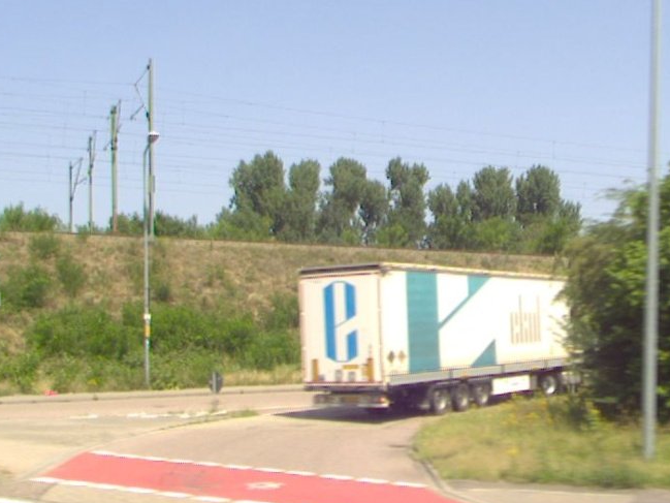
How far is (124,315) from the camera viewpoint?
142ft

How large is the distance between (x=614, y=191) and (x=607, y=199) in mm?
1534

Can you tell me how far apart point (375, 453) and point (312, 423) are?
6263 millimetres

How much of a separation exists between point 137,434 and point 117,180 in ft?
129

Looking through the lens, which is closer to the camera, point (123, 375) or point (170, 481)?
point (170, 481)

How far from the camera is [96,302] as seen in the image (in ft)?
143

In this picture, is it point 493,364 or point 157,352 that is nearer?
point 493,364

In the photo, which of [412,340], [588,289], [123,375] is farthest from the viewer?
[123,375]

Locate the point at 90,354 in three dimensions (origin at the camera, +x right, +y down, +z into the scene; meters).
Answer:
(-8.82, 3.66, 37.42)

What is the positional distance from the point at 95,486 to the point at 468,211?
56566mm

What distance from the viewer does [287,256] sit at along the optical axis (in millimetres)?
52027

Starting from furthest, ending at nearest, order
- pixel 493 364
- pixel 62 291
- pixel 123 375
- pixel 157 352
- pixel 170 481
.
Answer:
pixel 62 291
pixel 157 352
pixel 123 375
pixel 493 364
pixel 170 481

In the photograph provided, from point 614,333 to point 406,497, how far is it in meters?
9.22

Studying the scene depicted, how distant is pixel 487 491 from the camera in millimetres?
13846

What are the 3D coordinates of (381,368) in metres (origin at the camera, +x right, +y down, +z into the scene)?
(1.20, 2.85, 25.47)

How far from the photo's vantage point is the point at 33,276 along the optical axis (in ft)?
141

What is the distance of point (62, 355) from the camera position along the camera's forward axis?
3981 cm

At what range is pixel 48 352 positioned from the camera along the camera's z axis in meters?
39.5

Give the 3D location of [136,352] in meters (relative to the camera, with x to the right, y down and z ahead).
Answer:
(-7.50, 3.77, 39.36)

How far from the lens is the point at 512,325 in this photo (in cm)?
3184

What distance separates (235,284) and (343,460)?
29.7 metres

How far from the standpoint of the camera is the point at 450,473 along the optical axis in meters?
15.6

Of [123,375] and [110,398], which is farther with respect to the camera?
[123,375]
